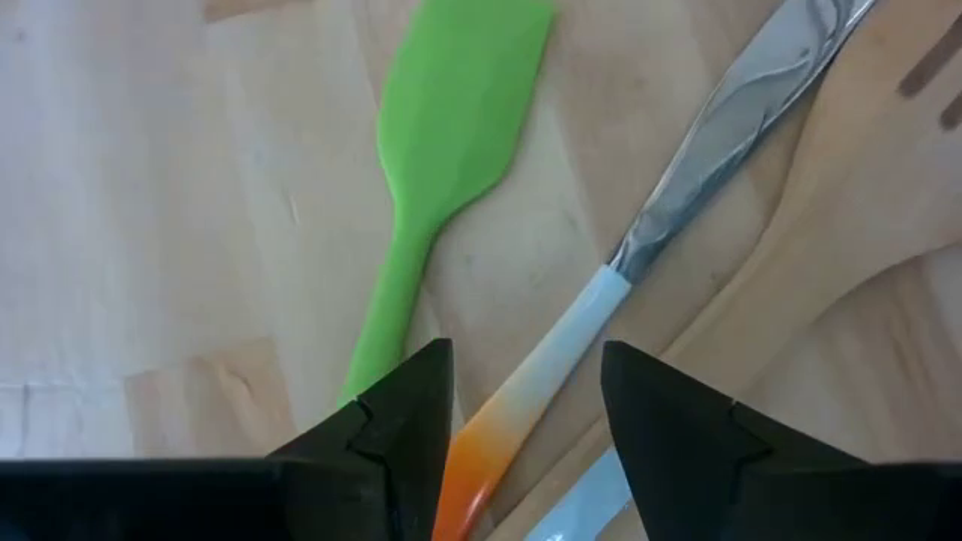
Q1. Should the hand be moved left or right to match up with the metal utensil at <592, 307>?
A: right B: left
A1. A

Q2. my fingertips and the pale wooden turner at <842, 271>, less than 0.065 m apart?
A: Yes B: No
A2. B

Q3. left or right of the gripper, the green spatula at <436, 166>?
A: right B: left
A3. B

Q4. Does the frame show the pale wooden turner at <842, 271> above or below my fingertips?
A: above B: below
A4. A

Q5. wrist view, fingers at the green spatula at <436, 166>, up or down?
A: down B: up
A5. B

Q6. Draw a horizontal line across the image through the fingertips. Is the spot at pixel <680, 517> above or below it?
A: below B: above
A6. A

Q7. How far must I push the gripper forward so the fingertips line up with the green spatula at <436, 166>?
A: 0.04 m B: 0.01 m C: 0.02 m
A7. A

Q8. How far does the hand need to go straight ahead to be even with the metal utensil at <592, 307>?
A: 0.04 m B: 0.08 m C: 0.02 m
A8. C

